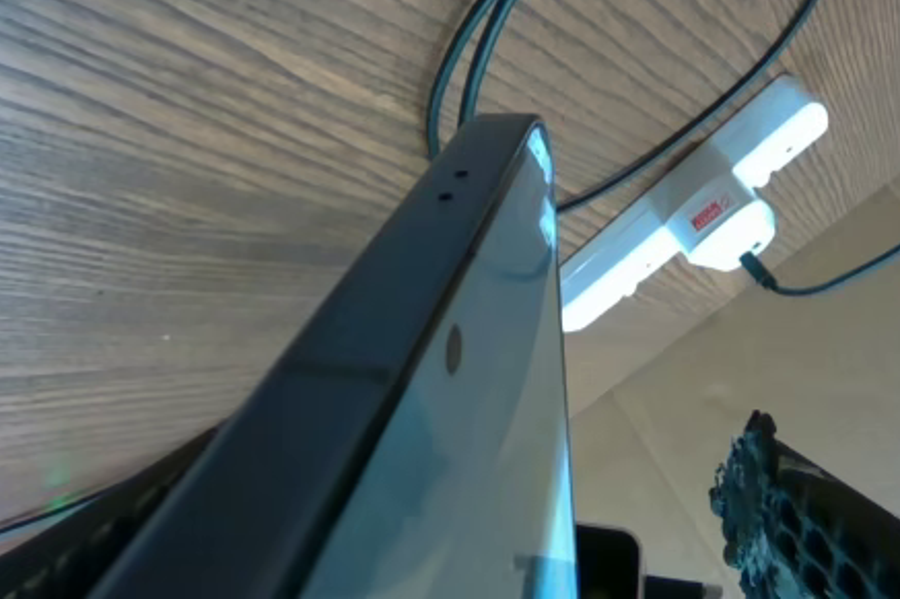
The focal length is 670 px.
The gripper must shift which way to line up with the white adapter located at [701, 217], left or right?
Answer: right
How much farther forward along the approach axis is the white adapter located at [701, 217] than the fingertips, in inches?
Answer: 10.1
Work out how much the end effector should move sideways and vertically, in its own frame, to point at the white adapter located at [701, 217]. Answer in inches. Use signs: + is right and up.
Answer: [4.3, -3.2]
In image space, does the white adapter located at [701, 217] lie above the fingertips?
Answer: yes
